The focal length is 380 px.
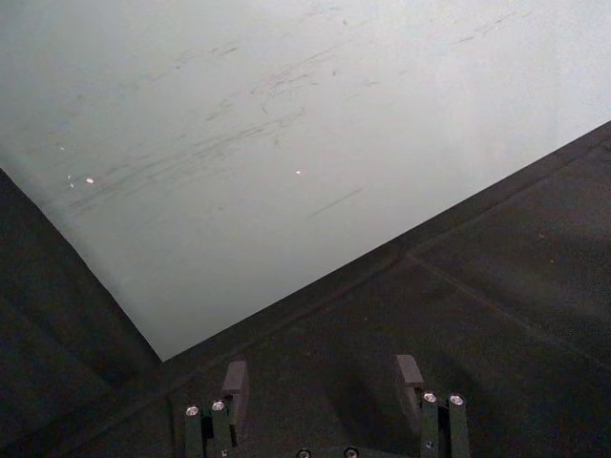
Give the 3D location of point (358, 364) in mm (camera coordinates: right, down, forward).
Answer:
(43, 117, 313)

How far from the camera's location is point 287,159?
0.696 metres

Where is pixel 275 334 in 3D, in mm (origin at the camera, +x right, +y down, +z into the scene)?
(-32, 112, 381)

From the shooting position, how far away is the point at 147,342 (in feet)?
2.342

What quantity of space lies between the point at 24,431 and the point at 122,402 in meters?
0.242

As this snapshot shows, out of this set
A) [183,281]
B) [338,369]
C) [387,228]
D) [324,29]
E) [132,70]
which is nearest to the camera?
[338,369]

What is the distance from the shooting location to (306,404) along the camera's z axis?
296 mm

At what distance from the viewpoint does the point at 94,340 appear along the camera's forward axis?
606 mm

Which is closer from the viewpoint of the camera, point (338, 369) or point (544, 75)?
point (338, 369)

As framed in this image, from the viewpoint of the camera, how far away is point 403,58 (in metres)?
0.711

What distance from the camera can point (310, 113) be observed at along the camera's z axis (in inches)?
26.95

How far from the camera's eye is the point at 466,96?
0.782 metres

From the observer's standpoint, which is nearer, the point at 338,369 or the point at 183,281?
the point at 338,369

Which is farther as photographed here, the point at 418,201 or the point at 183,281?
the point at 418,201

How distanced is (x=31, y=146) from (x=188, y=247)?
0.936 ft

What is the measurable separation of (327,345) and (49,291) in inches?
18.20

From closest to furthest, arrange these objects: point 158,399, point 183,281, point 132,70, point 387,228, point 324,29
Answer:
point 158,399
point 132,70
point 324,29
point 183,281
point 387,228

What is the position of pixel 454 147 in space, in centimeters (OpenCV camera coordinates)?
(32.0, -16.5, 81.1)

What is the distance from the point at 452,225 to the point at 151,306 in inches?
21.62

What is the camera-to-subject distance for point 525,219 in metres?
0.398

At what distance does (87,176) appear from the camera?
0.599 meters

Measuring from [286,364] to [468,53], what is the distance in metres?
0.715

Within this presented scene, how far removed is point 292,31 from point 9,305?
600 millimetres
